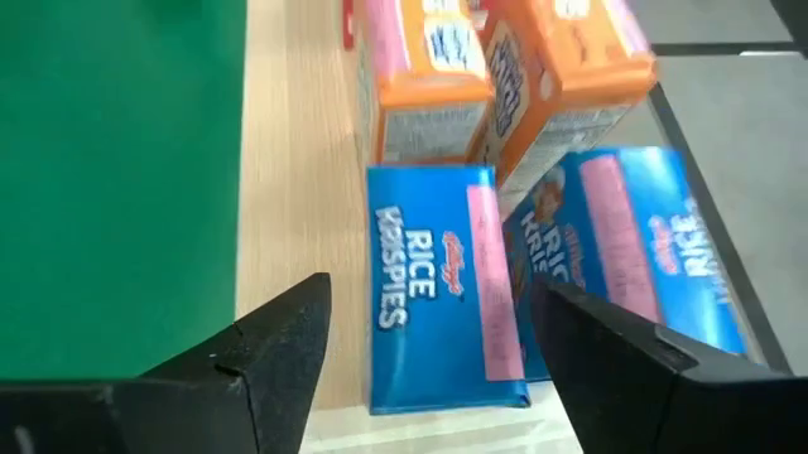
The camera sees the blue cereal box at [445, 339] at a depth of 0.10m.
